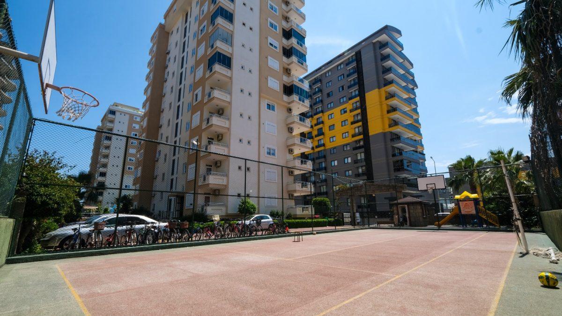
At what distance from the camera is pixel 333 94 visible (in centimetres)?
6216

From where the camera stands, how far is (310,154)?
64875mm

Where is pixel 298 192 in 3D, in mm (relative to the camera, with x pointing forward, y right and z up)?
(34188, 2388, -4648)

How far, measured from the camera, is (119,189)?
9.25 meters

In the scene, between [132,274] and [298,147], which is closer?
[132,274]

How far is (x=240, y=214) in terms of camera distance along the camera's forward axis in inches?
1046

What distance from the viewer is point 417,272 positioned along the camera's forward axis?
18.1 feet

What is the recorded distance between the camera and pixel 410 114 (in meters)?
55.4

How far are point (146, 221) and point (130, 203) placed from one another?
30.6 metres

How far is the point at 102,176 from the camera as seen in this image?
7112cm

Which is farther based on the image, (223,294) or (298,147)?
(298,147)

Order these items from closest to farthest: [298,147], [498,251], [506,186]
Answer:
[498,251]
[506,186]
[298,147]

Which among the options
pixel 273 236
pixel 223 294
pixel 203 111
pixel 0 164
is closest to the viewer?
pixel 223 294

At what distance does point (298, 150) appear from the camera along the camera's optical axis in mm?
37000

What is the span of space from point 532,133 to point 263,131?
27836 millimetres

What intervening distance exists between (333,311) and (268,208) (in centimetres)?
2688

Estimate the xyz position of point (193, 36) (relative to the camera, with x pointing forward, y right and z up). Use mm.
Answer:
(37688, -13160, 18179)

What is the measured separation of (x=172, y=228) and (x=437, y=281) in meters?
10.9

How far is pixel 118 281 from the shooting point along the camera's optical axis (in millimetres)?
5191

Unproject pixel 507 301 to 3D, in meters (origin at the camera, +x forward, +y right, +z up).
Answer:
(3.63, 3.28, -2.07)

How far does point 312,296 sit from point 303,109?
36474mm

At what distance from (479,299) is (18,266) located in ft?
35.2

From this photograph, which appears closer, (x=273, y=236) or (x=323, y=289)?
(x=323, y=289)
